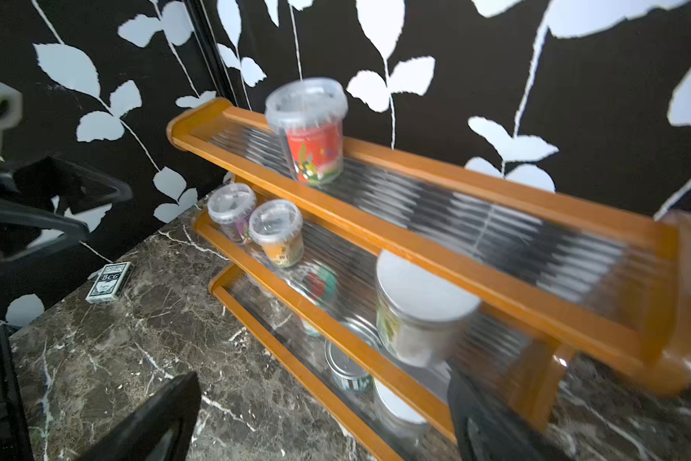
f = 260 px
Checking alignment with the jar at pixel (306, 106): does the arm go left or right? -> left
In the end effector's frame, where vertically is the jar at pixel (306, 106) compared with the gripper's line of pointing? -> up: 3.2 inches
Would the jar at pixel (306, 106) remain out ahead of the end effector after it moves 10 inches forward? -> nope
